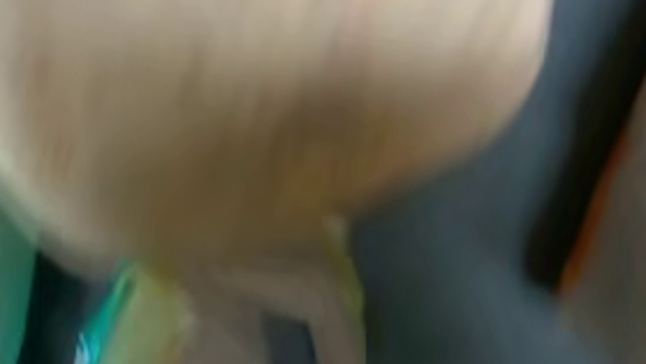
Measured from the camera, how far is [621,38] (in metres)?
0.11

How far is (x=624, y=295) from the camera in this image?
9.7cm

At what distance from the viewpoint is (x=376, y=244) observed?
11.3 cm

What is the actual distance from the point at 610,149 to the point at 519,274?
2.1cm

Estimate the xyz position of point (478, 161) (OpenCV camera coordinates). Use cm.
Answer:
(2.1, -0.3, 11.0)

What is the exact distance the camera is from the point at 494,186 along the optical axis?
112 mm

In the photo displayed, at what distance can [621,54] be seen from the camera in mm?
107

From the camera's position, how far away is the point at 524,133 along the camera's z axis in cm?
10.9

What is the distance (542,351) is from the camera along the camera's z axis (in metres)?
0.12

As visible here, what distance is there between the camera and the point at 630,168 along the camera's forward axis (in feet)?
0.33

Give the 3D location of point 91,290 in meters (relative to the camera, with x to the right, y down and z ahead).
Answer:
(-0.034, 0.016, 0.107)

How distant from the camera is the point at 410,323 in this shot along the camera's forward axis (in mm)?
117

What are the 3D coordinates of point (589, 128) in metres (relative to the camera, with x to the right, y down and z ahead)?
(0.035, -0.007, 0.110)
